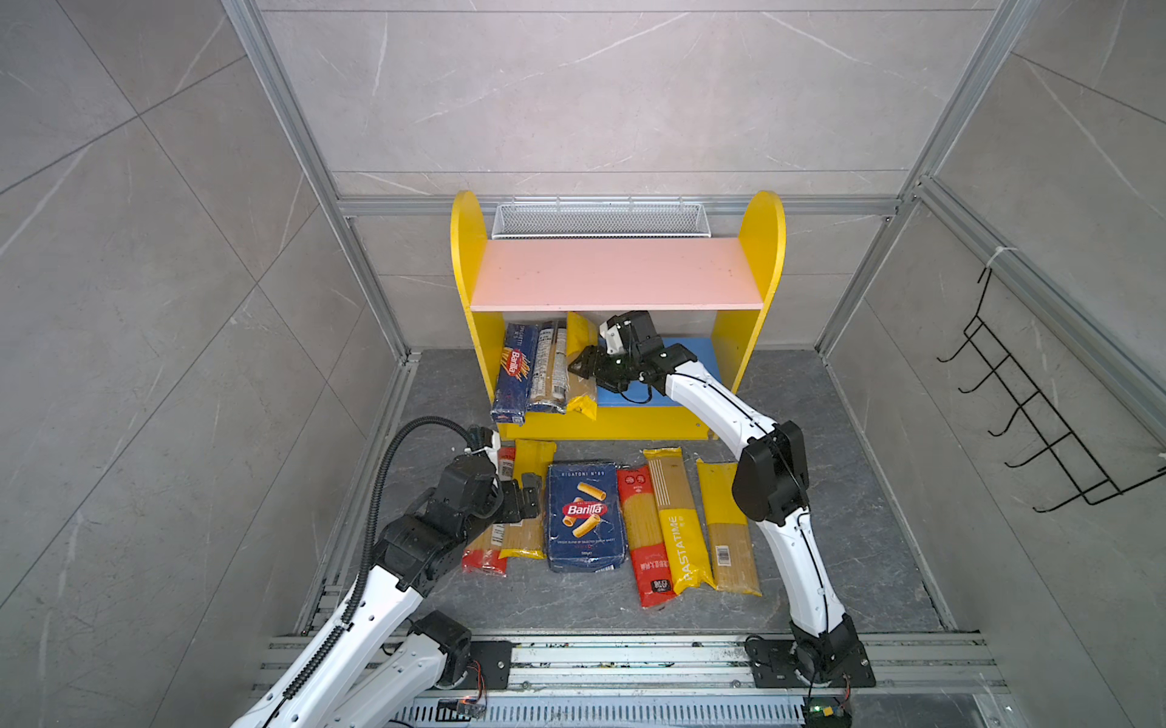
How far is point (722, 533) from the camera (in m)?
0.881
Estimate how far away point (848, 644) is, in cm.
65.7
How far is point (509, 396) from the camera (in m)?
0.895
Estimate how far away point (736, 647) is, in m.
0.778
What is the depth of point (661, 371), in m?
0.715
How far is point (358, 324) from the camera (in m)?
1.049
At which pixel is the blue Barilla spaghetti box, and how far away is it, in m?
(512, 387), 0.914 m
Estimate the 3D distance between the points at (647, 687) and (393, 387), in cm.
93.8
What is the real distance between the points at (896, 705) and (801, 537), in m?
0.369
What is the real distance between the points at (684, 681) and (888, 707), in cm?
32.7
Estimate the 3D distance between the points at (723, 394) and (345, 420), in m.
0.840
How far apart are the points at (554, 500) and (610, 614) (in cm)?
23.1
